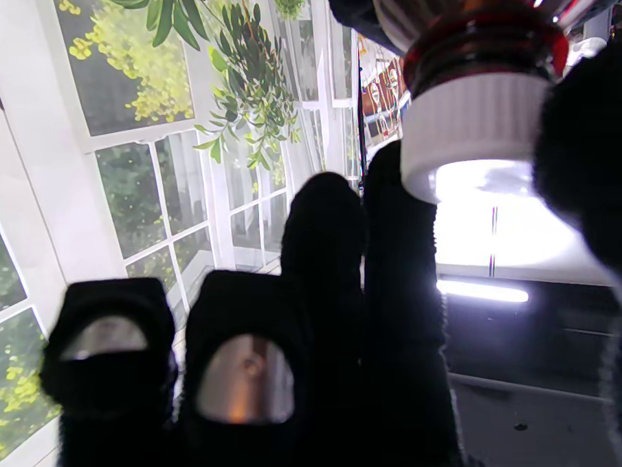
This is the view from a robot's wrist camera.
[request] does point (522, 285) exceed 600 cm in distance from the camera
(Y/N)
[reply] N.
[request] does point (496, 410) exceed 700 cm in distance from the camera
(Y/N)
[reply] N.
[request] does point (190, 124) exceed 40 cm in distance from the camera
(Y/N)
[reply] Y.
